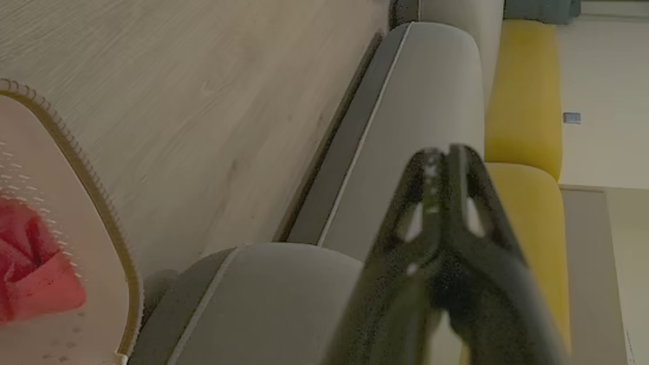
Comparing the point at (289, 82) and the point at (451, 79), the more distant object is the point at (451, 79).
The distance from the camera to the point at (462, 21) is 195 centimetres.
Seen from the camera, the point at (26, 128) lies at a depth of 48 centimetres.
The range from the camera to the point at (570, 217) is 240 centimetres.
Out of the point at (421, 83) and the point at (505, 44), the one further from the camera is the point at (505, 44).
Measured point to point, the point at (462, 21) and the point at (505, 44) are 101 centimetres apart.
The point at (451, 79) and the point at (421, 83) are 9 centimetres apart.
